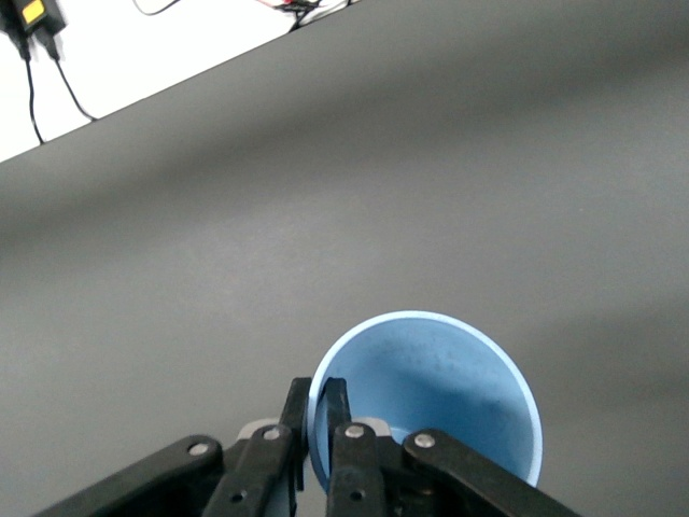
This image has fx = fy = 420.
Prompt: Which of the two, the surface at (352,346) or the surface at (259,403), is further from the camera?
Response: surface at (259,403)

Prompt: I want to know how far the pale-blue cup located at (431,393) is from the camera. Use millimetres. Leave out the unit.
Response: 192

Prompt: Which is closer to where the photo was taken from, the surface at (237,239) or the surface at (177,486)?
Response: surface at (177,486)

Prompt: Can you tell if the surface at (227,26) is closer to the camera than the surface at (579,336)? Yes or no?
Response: No

